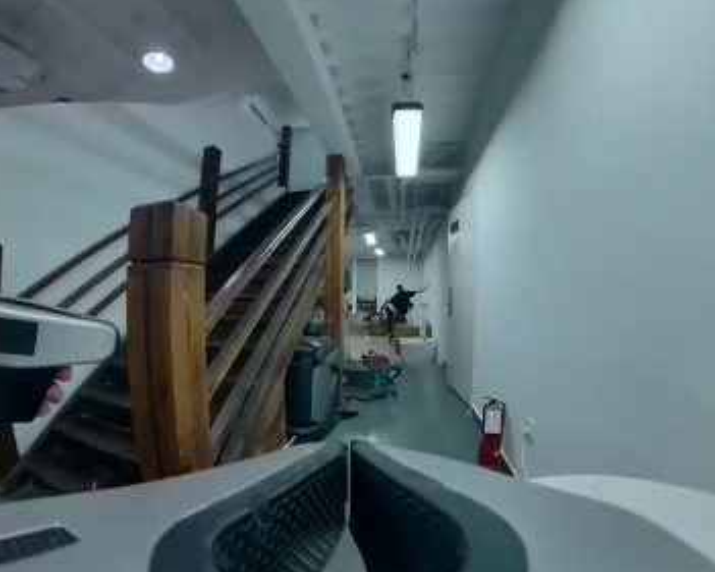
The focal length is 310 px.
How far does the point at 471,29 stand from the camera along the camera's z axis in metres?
1.521

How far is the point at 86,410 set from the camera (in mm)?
1494

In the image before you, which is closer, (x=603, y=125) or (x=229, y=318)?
(x=603, y=125)

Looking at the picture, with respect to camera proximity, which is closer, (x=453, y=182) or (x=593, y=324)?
(x=593, y=324)

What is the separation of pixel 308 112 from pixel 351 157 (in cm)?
93.1

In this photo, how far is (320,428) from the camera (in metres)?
2.167

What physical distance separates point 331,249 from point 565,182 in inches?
81.99

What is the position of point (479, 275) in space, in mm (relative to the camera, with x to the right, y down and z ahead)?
(1052, -90, 2560)

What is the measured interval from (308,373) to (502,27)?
2.576 meters

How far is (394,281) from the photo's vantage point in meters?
5.407

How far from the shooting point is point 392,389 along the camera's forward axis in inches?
130.45

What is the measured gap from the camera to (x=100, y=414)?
1484 mm

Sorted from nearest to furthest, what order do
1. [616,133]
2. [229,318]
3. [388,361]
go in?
1. [616,133]
2. [229,318]
3. [388,361]

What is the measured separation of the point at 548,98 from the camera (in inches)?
44.99

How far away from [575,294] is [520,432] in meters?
0.881

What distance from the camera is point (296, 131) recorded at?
5470 mm

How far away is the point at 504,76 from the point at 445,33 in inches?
18.08

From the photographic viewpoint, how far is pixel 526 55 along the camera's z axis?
128.7 cm

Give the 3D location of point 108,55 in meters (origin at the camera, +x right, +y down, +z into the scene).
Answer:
(-1.927, -1.817, 1.685)

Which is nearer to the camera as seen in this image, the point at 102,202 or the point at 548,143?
the point at 548,143

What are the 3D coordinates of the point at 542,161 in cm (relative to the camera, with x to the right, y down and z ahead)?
(87.6, -59.0, 128.5)

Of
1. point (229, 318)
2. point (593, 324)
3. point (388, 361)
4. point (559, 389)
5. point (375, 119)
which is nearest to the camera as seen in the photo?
point (593, 324)

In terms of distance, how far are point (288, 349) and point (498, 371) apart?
55.95 inches
